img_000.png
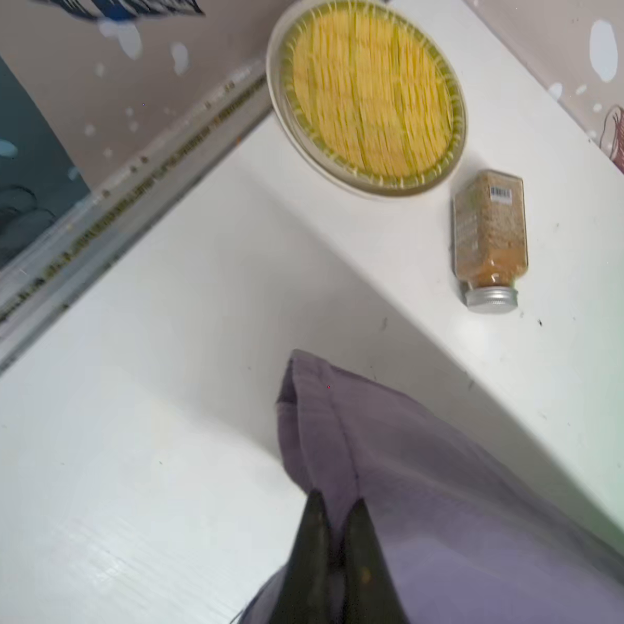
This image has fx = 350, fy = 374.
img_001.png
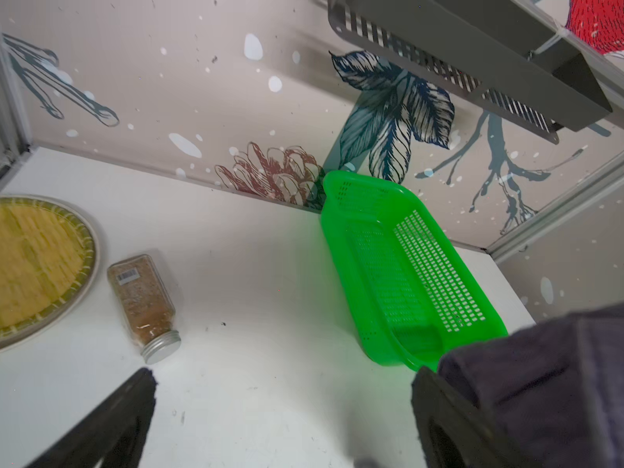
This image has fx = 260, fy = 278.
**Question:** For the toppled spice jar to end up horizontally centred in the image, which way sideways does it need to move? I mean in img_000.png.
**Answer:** left

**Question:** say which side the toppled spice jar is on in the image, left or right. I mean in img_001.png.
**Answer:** left

